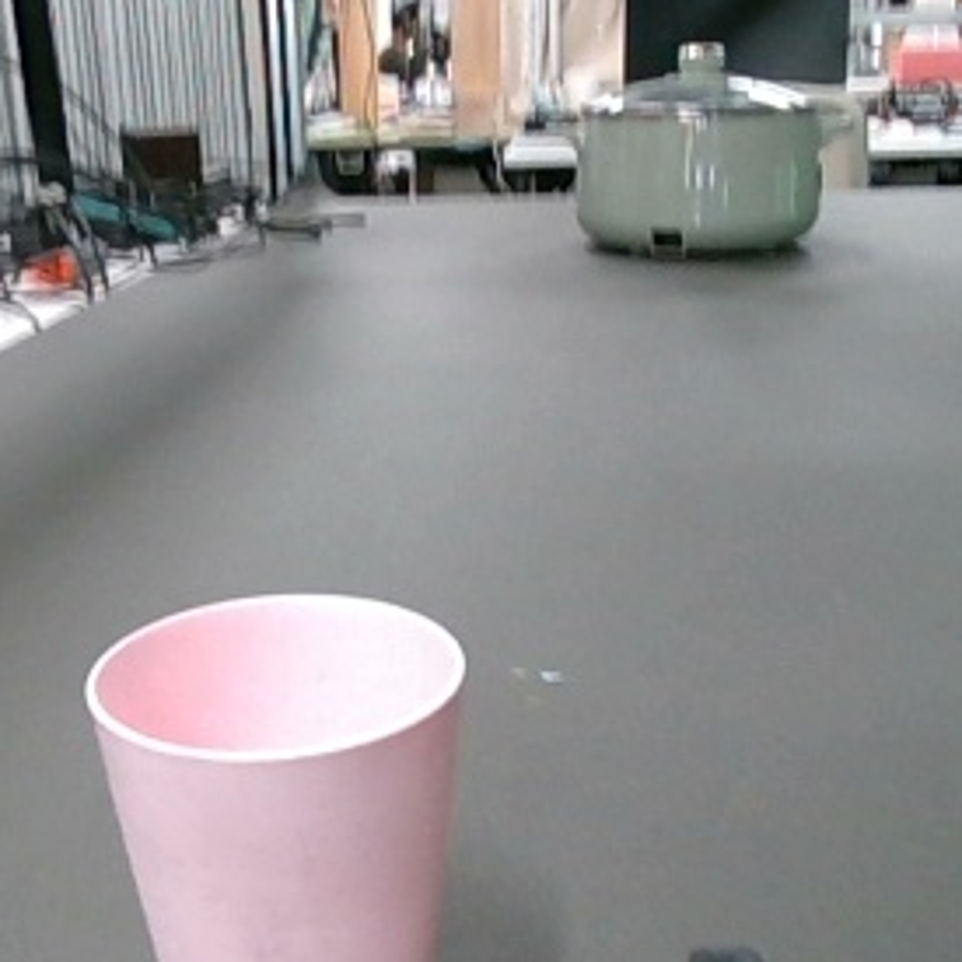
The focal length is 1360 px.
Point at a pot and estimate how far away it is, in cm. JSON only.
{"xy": [704, 159], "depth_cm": 127.8}
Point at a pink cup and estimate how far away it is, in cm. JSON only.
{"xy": [292, 904], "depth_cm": 25.6}
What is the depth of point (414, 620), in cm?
29.2
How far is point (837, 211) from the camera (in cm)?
165.8
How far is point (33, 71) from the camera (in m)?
1.548
